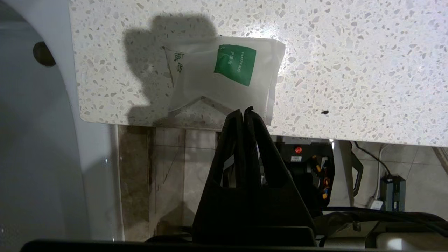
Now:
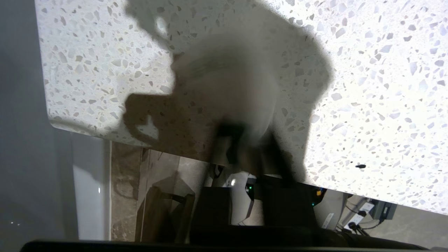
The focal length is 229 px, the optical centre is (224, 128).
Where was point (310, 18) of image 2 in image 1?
[260, 7]
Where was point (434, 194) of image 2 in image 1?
[387, 126]
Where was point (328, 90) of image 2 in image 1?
[285, 56]
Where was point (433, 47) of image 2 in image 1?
[346, 14]
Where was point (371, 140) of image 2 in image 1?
[326, 89]
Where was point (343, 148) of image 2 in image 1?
[308, 99]
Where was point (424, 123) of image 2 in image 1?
[359, 69]
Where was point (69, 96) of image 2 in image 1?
[96, 93]
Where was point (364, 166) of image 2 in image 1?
[327, 111]
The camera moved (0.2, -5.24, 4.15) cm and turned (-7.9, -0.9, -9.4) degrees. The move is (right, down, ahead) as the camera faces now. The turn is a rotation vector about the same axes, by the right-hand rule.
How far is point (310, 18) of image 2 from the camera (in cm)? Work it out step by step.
Same point in image 1: (260, 7)
Lens distortion: small
Without the rotation = (260, 7) rotated by (7.9, 0.9, 9.4) degrees = (291, -28)
Parallax in y = -28 - 18 = -46 px
Pixels from centre = -28 - 128 = -156 px
Depth = (focal length * move down - pixels from centre * move ahead) / parallax = (229 * (-5.24) - (-156) * 4.15) / (-46) = (-1199.96 - (-647.4)) / (-46) = -552.56 / (-46) = 12.0 cm
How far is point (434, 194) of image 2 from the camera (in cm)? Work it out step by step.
Same point in image 1: (387, 126)
Lens distortion: small
Without the rotation = (387, 126) rotated by (7.9, 0.9, 9.4) degrees = (394, 122)
Parallax in y = 122 - 194 = -72 px
Pixels from centre = 122 - 128 = -6 px
Depth = (focal length * move down - pixels from centre * move ahead) / parallax = (229 * (-5.24) - (-6) * 4.15) / (-72) = (-1199.96 - (-24.9)) / (-72) = -1175.06 / (-72) = 16.3 cm
